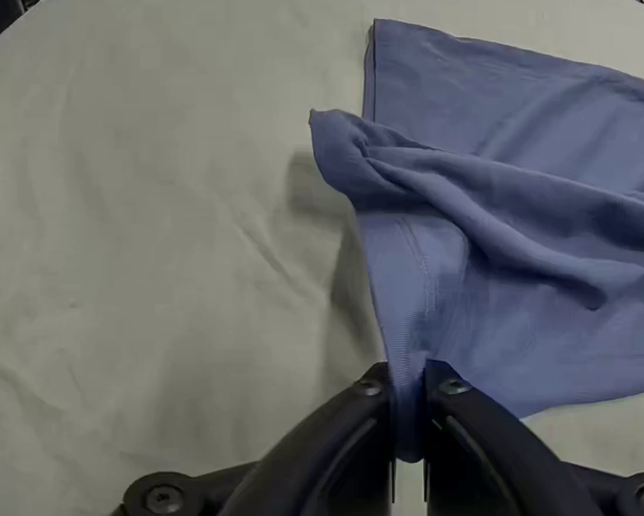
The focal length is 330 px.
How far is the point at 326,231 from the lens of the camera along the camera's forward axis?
16.5 cm

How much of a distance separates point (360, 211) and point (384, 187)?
0.056 ft

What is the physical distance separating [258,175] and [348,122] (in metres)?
0.06

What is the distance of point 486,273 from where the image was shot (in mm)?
151

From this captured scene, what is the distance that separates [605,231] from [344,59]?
0.22 metres

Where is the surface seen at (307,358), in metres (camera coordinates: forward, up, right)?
(0.141, -0.043, -0.007)

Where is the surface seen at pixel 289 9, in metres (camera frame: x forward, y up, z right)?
(0.268, 0.237, -0.046)

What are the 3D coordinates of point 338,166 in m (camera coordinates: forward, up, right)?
(0.164, 0.046, 0.008)

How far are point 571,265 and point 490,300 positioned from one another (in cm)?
5.0

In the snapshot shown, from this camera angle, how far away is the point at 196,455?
126 mm

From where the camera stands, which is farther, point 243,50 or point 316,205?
point 243,50

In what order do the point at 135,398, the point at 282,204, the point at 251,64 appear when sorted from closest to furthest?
the point at 135,398 < the point at 282,204 < the point at 251,64

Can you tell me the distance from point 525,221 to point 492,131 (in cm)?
7.4

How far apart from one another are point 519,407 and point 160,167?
0.23 metres

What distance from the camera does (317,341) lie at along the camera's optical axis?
0.472 feet

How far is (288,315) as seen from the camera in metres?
0.15

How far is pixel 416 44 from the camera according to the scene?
0.23 meters

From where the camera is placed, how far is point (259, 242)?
0.537 ft

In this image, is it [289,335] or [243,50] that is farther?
[243,50]

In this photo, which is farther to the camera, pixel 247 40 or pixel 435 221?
pixel 247 40

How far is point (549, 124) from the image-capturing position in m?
0.19

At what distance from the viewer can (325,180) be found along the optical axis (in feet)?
0.55

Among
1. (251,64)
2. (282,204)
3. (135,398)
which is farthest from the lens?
(251,64)
